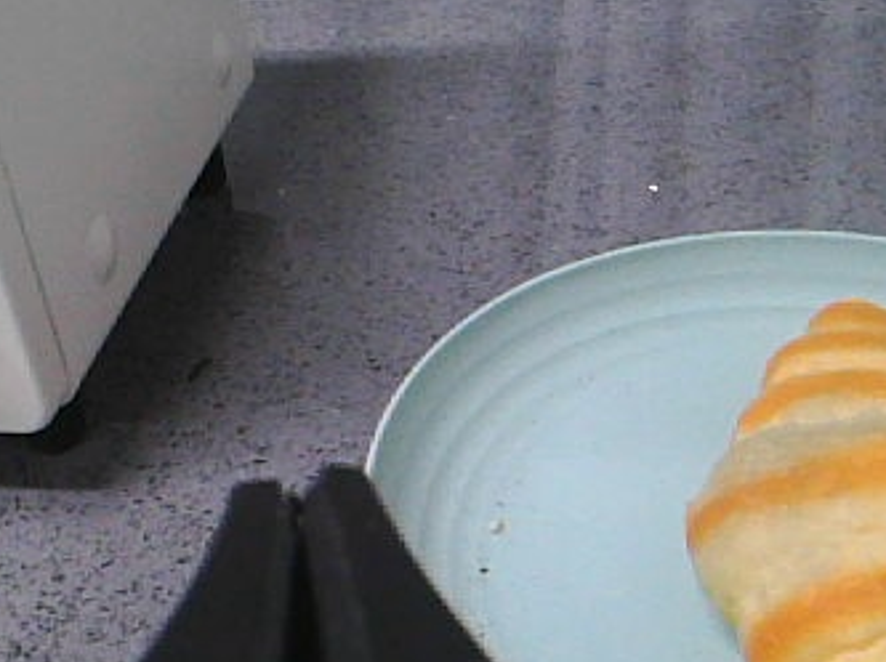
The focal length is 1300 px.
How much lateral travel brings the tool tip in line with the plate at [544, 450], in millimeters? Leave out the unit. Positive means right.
64
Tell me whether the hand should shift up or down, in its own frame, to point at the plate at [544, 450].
down
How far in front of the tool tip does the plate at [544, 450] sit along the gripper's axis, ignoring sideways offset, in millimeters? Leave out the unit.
199
